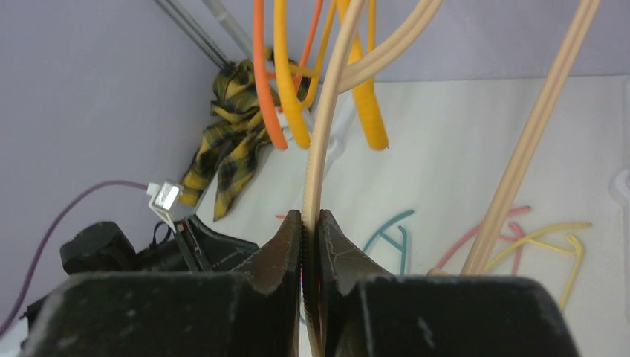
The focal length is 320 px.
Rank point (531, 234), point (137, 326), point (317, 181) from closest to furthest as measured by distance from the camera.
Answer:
point (137, 326)
point (317, 181)
point (531, 234)

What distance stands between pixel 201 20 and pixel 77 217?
56.4 centimetres

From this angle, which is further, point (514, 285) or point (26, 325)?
point (26, 325)

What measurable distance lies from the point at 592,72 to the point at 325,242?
2.183 ft

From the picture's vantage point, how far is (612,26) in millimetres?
462

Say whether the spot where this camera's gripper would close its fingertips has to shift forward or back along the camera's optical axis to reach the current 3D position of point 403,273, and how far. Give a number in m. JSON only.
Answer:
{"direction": "forward", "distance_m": 0.387}

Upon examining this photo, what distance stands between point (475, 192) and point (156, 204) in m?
0.501

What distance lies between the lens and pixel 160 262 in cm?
43.3

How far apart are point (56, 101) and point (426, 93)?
768mm

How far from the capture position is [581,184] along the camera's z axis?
1.554ft

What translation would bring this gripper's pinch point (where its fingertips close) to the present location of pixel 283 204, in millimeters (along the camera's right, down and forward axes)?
(-66, 40, 580)

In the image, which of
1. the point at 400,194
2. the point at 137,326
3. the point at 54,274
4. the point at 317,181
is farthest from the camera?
the point at 54,274

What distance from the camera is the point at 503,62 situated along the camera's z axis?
1.917 ft

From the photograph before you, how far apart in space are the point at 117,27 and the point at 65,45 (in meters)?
0.117

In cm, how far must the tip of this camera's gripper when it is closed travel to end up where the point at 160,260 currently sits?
36.3

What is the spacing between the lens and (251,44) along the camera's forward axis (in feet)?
1.643

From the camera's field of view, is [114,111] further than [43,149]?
Yes

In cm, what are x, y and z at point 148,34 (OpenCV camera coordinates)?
(-40.0, -35.1, 77.2)

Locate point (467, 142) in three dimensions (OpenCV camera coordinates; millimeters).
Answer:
(284, -68, 589)

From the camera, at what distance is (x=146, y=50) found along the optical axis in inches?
30.54

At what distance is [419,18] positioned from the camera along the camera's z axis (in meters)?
0.130

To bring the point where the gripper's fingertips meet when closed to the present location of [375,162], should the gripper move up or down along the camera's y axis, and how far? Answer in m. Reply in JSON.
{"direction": "up", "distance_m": 0.052}

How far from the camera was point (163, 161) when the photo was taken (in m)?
0.857

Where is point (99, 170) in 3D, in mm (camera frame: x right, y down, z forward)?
(-492, -21, 735)

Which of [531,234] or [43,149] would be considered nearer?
[531,234]

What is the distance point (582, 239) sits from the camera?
443 millimetres

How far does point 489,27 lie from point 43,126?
859 mm
